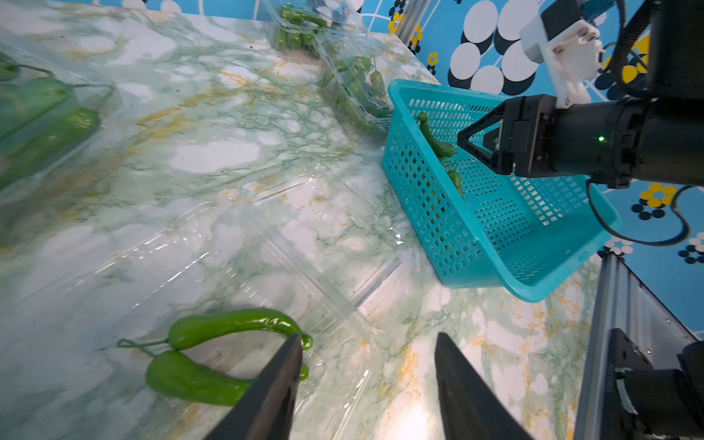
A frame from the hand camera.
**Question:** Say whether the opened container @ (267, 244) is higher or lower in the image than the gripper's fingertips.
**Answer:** higher

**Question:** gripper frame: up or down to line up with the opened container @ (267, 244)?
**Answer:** down

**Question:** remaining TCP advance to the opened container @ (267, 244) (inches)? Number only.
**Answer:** 5.4

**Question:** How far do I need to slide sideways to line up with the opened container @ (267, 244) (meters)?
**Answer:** left 0.095

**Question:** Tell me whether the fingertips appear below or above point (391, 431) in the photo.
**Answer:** above

